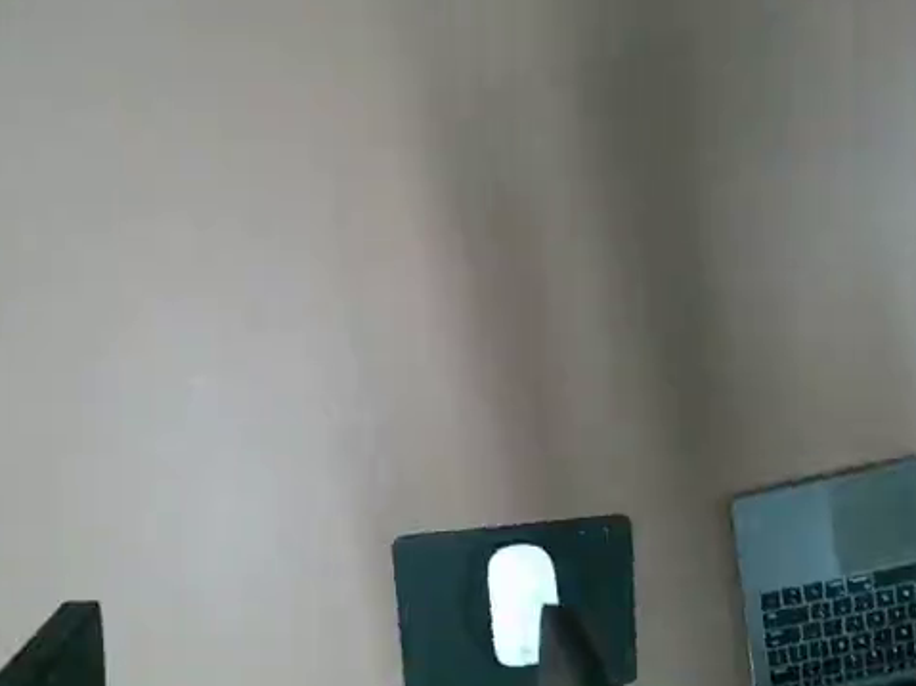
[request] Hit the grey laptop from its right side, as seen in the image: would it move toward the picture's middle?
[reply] Yes
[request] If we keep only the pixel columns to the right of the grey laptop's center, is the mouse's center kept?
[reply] No
